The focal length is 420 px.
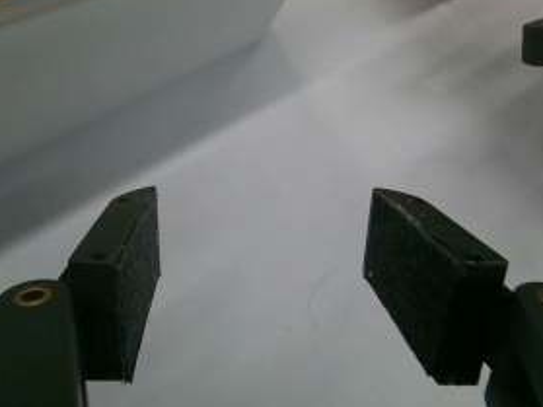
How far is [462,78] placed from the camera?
11.05 inches

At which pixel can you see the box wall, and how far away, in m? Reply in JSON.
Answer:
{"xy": [4, 106], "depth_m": 0.125}

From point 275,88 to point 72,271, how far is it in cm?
17.2

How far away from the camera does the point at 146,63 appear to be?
0.165 m

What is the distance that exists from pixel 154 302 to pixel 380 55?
0.197 metres

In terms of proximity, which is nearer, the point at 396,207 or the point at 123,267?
the point at 123,267

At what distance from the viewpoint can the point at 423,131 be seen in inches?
9.77

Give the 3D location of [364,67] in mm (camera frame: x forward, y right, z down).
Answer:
(253, 53, -79)

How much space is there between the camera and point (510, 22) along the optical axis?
32.8 centimetres

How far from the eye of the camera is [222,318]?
0.163m

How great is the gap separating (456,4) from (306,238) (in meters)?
0.227

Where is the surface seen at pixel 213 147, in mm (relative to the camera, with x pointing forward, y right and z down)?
(193, -27, -26)

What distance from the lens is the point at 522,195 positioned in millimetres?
255

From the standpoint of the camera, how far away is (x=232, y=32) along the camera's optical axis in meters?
0.195

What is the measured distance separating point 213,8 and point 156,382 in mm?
142

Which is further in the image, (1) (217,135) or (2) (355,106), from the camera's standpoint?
(2) (355,106)

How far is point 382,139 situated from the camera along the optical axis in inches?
9.19
